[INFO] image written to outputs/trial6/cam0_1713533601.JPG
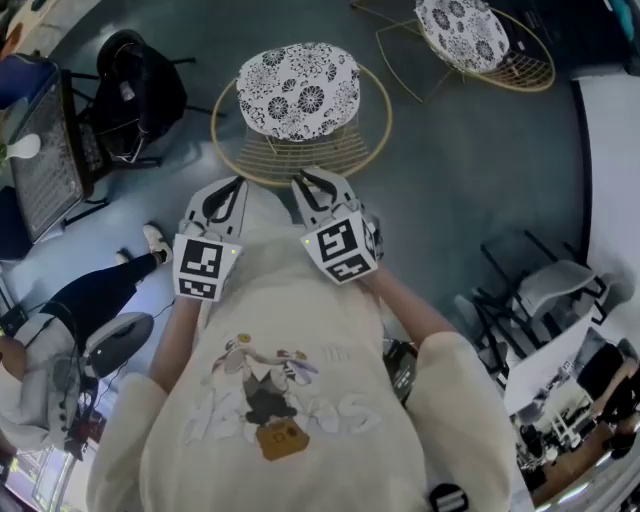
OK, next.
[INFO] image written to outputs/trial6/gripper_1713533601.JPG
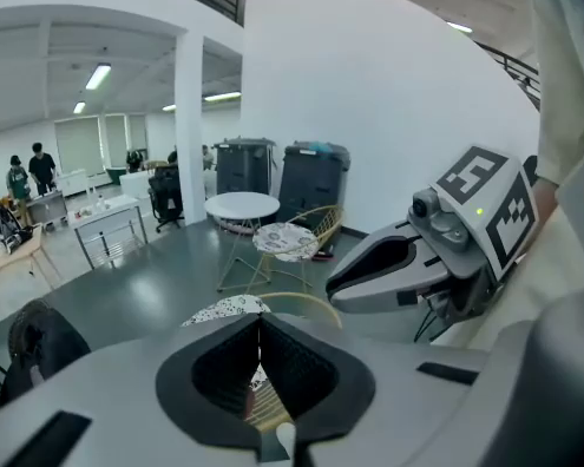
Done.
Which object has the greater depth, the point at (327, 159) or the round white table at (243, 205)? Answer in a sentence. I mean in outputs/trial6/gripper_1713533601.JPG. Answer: The point at (327, 159), it's more distant.
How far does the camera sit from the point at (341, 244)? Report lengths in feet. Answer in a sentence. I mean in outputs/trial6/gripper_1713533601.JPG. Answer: The camera is 6.8 feet from the point at (341, 244).
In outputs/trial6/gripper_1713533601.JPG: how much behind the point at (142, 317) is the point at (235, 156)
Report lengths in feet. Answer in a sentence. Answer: Depth difference is 2.5 feet.
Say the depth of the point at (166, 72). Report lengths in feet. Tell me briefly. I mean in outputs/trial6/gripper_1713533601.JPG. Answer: Somewhere near 6.7 feet.
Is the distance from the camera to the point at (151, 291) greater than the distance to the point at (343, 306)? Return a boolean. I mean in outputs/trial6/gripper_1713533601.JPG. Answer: true
